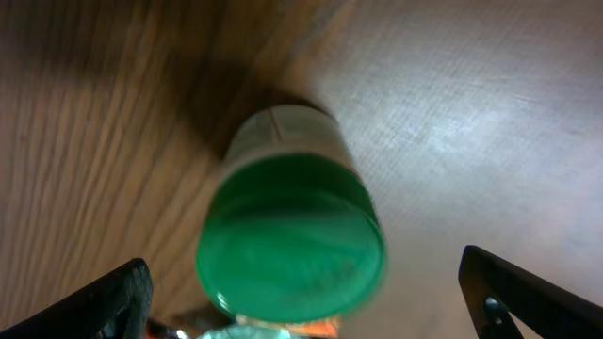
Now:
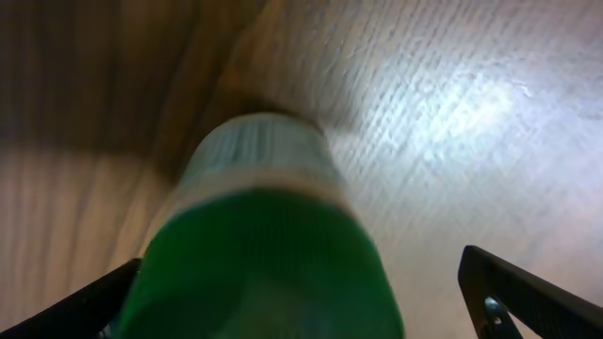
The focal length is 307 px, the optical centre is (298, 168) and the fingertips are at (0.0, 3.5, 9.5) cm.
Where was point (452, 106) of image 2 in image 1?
[463, 110]
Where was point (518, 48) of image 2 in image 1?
[518, 69]
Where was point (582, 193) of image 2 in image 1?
[560, 196]
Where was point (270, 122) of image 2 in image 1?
[309, 113]
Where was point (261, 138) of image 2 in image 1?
[307, 122]
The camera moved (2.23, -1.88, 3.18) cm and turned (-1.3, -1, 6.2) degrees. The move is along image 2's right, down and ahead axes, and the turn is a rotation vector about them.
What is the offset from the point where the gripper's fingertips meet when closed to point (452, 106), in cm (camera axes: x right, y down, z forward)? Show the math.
Same point in image 1: (463, 110)
Lens distortion: small
With the camera's turn undone = (463, 110) rotated by (1.3, 1, -6.2) degrees = (463, 84)
Shift in y = 84 - 106 = -22 px
Pixels from centre = 84 - 168 = -84 px
Depth = (focal length * move down - pixels from centre * move ahead) / shift = (307 * (-1.88) - (-84) * 3.18) / (-22) = (-577.16 - (-267.12)) / (-22) = -310.04 / (-22) = 14.1 cm
Right of the camera = (x - centre x) * depth / focal length = (452 - 298) * 14.1 / 307 = 7.1 cm
Down from the camera = (y - centre y) * depth / focal length = (106 - 168) * 14.1 / 307 = -2.8 cm
Offset = (right, down, depth) - fingertips = (7.1, -2.8, 14.1) - (0.0, 3.5, 9.5) = (7.1, -6.3, 4.6) cm
Would the fingertips close on that exact spot? no
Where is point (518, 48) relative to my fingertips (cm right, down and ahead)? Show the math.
Same point in image 1: (518, 69)
Lens distortion: small
With the camera's turn undone = (518, 69) rotated by (1.3, 1, -6.2) degrees = (515, 36)
Shift in y = 36 - 48 = -12 px
Pixels from centre = 36 - 168 = -132 px
Depth = (focal length * move down - pixels from centre * move ahead) / shift = (307 * (-1.88) - (-132) * 3.18) / (-12) = (-577.16 - (-419.76)) / (-12) = -157.4 / (-12) = 13.1 cm
Right of the camera = (x - centre x) * depth / focal length = (518 - 298) * 13.1 / 307 = 9.4 cm
Down from the camera = (y - centre y) * depth / focal length = (48 - 168) * 13.1 / 307 = -5.1 cm
Offset = (right, down, depth) - fingertips = (9.4, -5.1, 13.1) - (0.0, 3.5, 9.5) = (9.4, -8.6, 3.6) cm
Would the fingertips close on that exact spot? no
